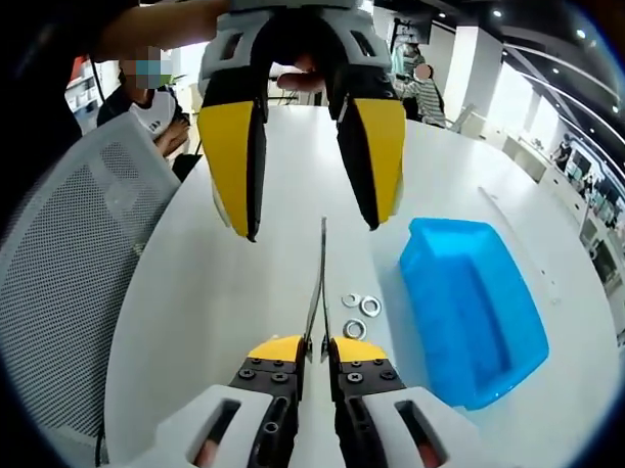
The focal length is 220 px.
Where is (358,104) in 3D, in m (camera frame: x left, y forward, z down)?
(-0.016, 0.066, -0.046)

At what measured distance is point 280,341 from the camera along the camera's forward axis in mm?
97

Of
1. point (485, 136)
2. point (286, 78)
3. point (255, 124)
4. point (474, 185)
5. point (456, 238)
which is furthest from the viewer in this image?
point (485, 136)

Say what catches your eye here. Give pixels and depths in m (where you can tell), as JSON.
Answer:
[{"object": "blue container", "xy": [473, 309], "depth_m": 0.168}, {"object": "mesh chair", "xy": [61, 256]}]

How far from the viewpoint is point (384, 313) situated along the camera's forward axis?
17.1 cm

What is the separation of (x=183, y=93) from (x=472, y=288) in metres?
3.690

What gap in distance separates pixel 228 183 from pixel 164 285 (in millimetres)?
176

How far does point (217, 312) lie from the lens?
0.162m

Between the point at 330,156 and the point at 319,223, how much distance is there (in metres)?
0.174

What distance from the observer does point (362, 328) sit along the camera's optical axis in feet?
0.527

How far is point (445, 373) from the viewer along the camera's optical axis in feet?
0.355

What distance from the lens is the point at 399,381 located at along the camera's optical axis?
0.059 meters

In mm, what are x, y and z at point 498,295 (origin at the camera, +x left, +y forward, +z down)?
(-200, 161, 65)

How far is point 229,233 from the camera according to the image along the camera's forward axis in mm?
226

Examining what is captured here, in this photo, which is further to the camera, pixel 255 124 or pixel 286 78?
pixel 286 78

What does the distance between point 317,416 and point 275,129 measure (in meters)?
0.518

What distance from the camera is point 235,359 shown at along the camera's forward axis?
13.6cm

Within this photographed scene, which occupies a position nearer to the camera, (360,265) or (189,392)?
(189,392)
